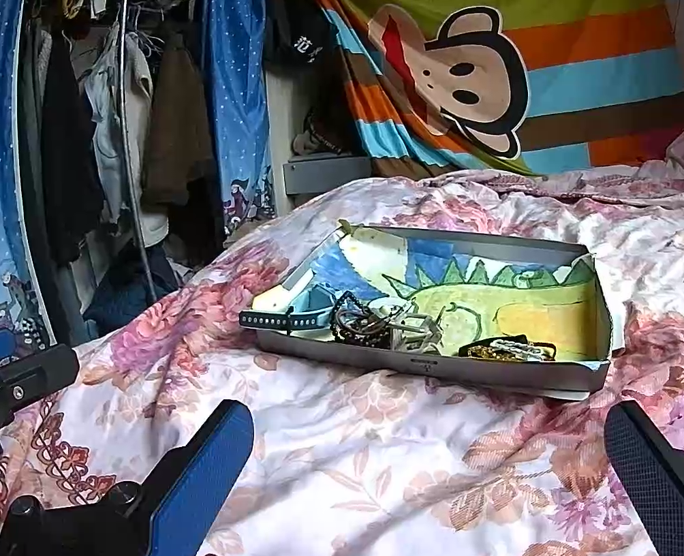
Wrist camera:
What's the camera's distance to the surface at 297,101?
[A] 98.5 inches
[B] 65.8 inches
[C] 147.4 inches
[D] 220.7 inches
[B]
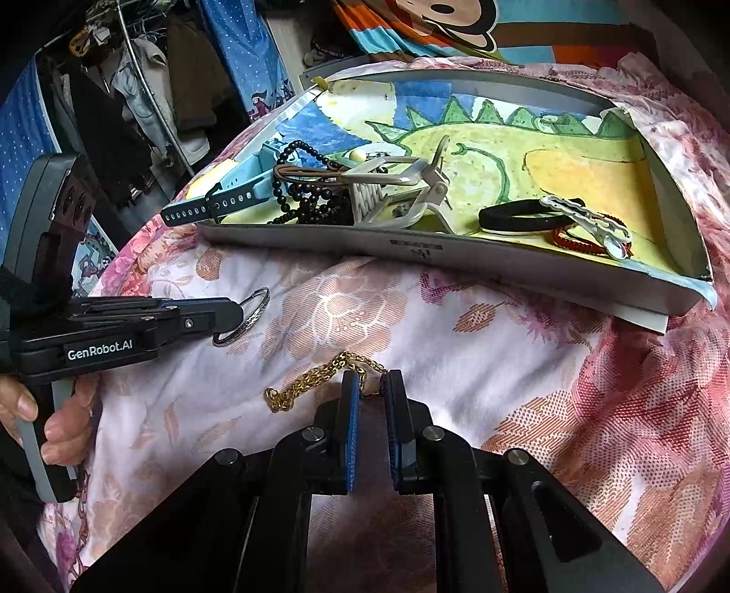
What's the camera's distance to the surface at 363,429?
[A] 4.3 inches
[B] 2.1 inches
[A]
